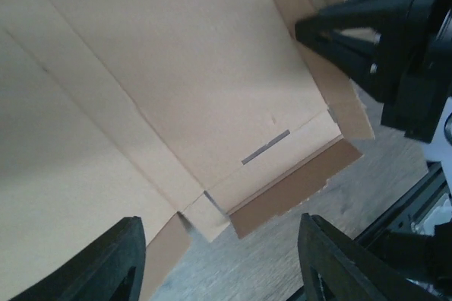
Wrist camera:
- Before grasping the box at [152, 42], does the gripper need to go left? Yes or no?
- yes
